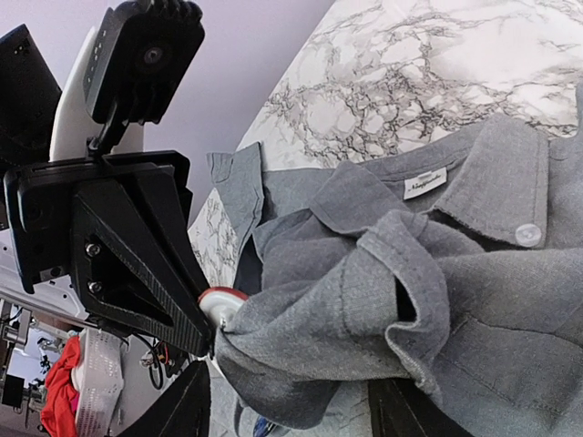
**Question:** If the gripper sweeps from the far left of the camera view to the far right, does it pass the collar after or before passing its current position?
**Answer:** after

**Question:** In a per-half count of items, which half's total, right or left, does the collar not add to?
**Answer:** left

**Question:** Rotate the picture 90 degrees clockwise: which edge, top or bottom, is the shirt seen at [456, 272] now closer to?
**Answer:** bottom

